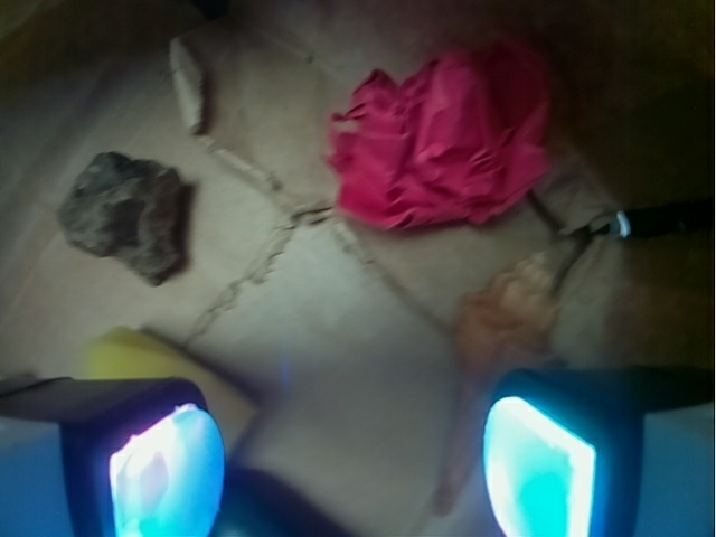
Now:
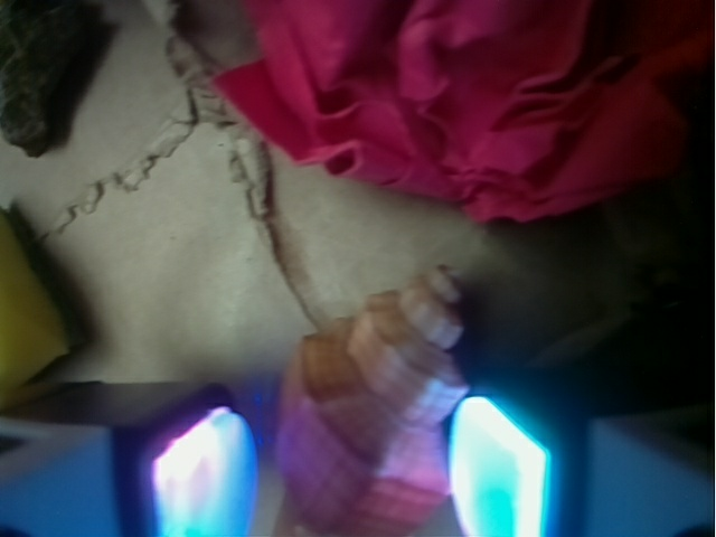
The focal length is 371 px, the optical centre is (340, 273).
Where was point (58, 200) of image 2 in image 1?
[195, 309]
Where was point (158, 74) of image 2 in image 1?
[252, 200]
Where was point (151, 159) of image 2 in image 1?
[270, 257]
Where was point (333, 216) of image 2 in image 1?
[404, 250]
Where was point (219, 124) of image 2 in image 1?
[310, 220]
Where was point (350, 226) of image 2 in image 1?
[416, 252]
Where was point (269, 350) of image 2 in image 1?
[395, 349]
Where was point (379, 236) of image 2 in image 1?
[435, 252]
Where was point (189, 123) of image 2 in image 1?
[293, 227]
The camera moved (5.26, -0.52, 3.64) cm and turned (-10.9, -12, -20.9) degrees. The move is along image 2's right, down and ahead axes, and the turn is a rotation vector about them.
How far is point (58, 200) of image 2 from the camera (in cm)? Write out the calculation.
In image 1: (195, 309)
Lens distortion: too large to triangulate
Depth ~ 8.7 cm
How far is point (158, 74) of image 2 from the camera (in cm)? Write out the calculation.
In image 1: (252, 200)
Lens distortion: too large to triangulate
Depth ~ 8.2 cm
